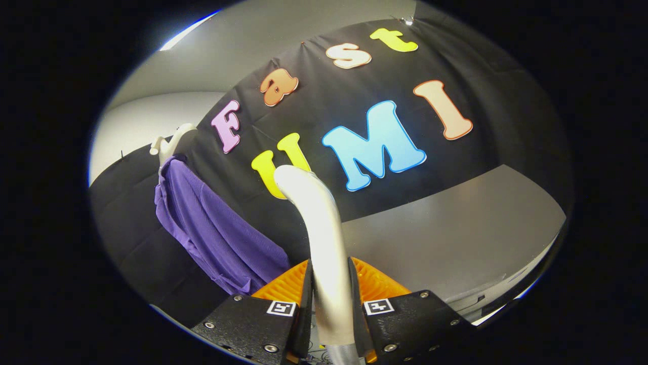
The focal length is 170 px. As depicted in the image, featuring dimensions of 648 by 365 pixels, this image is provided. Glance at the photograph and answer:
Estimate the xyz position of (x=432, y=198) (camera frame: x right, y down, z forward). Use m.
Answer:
(0.278, 0.031, 0.385)

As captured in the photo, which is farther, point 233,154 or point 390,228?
point 233,154

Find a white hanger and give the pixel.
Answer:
(169, 144)

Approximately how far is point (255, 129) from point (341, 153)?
0.506 meters

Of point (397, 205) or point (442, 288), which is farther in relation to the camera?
point (397, 205)

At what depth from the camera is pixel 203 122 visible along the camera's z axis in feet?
2.914

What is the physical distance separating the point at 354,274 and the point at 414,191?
1.971 feet

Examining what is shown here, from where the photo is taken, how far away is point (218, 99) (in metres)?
2.097

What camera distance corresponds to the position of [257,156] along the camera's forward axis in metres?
0.816

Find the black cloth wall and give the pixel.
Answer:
(481,66)

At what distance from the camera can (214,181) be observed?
0.944 metres

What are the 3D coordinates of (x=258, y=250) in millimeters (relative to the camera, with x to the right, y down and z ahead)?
(-148, 147, 302)

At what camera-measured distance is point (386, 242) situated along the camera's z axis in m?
0.338

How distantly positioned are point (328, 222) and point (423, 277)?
21.8cm

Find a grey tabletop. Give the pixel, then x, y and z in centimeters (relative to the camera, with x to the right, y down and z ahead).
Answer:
(455,228), at (25.4, 9.1, 25.3)

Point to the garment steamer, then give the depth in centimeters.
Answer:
(319,223), 12.9 centimeters

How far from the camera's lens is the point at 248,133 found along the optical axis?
2.620 ft

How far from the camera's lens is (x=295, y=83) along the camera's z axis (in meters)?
0.648

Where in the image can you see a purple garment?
[212, 228]

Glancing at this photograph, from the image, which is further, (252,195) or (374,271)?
(252,195)

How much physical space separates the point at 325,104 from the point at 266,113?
0.335 metres

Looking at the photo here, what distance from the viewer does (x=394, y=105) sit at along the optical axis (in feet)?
1.744
